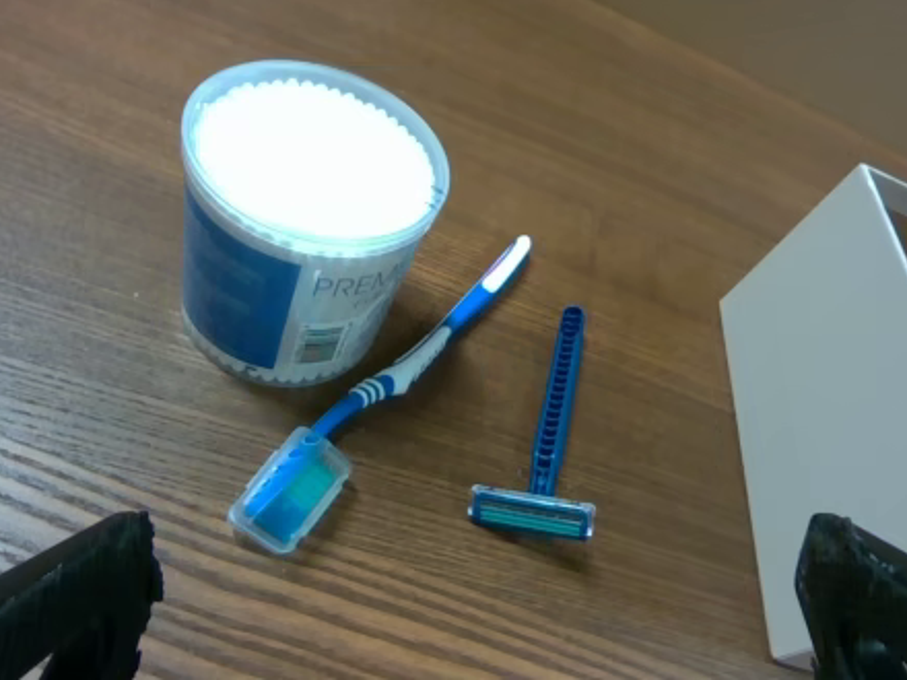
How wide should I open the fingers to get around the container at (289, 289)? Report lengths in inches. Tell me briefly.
2.8 inches
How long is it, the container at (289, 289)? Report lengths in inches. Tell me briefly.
It's 4.3 inches long.
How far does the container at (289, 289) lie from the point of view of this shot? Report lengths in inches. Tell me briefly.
Looks like 7.7 inches.
